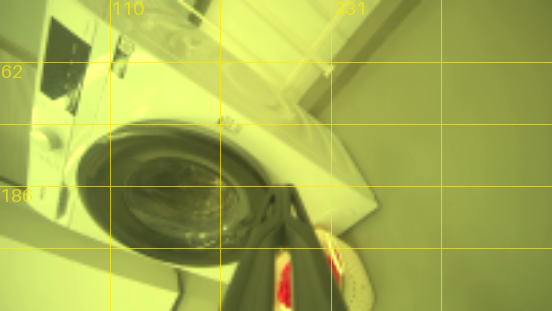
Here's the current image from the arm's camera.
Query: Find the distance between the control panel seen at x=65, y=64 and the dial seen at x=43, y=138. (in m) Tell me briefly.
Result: Roughly 0.179 m.
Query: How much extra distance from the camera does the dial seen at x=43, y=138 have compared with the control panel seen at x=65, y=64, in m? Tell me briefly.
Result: Looks like 0.063 m.
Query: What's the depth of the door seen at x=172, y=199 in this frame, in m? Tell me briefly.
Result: The camera is 0.618 m from the door seen at x=172, y=199.
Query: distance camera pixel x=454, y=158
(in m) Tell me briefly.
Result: Looks like 0.505 m.
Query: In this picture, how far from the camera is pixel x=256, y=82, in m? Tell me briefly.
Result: The depth is 0.715 m.
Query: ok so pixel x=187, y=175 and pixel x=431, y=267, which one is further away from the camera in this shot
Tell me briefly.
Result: It would be pixel x=187, y=175.
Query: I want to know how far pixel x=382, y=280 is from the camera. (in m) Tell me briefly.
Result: It's 0.517 m away.
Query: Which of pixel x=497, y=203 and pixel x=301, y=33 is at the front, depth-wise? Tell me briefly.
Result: Closer: pixel x=497, y=203
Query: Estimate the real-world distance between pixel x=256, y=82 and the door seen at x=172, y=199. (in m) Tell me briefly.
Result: Roughly 0.463 m in a straight line.
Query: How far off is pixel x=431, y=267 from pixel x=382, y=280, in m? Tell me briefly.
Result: Roughly 0.122 m in a straight line.
